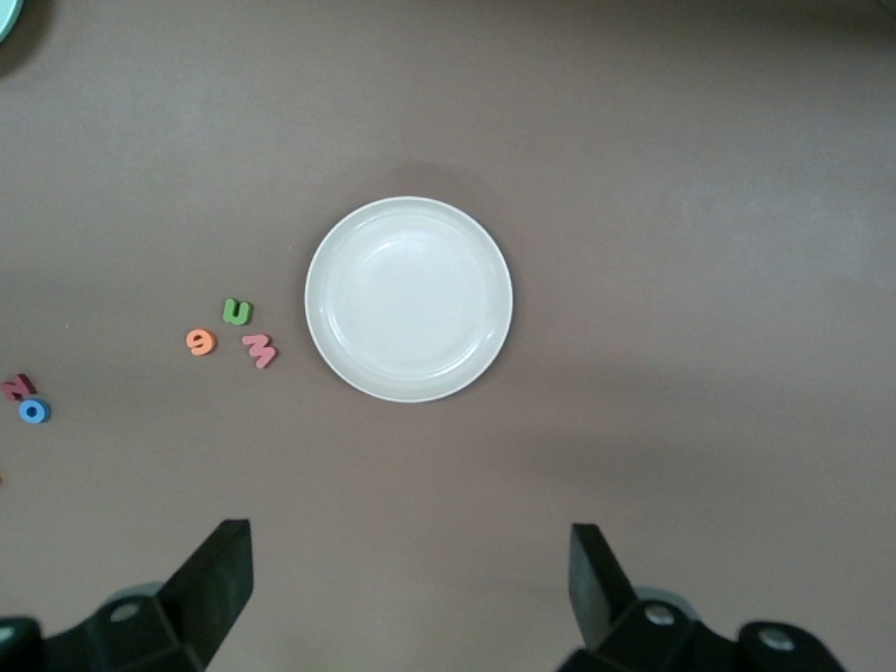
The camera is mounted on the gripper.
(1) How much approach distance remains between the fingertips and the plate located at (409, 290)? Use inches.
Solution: Approximately 15.0 inches.
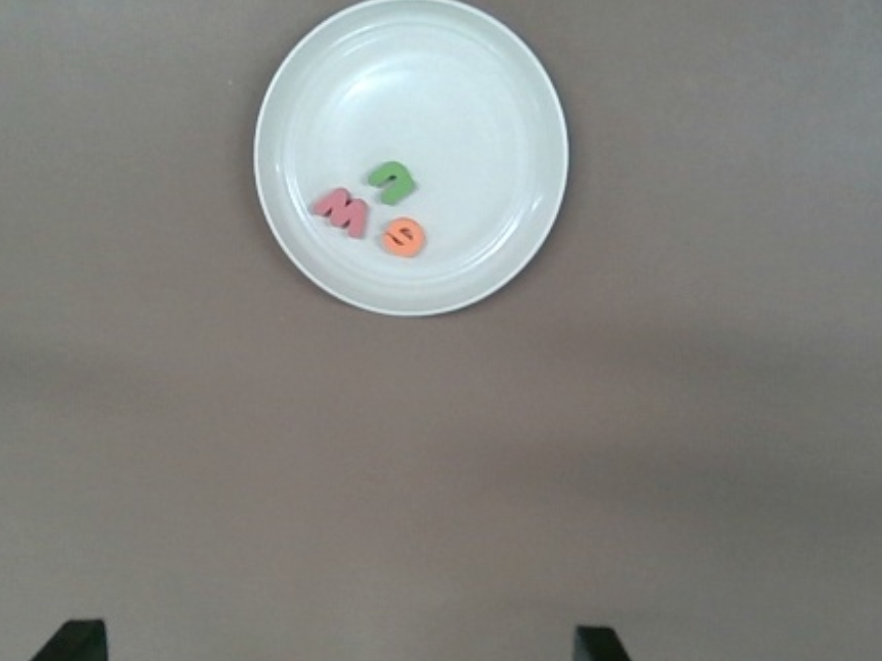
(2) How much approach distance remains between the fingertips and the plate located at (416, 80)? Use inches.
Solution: Approximately 14.3 inches.
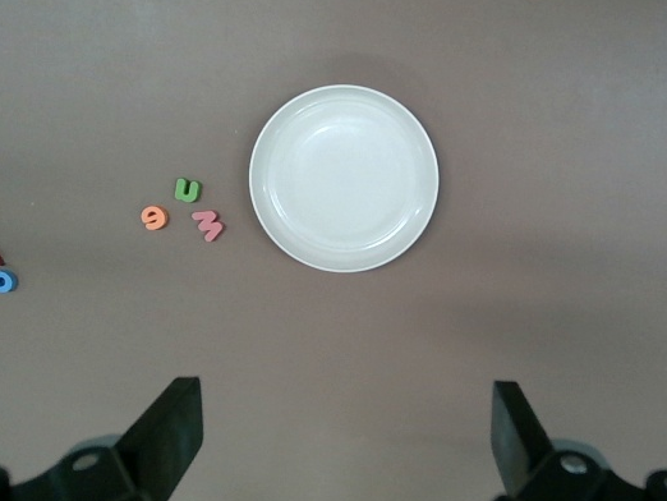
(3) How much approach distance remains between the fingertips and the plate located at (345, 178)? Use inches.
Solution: Approximately 15.1 inches.
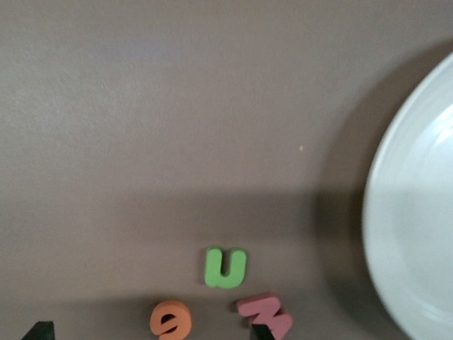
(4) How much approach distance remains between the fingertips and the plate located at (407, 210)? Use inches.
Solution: Approximately 1.4 inches.
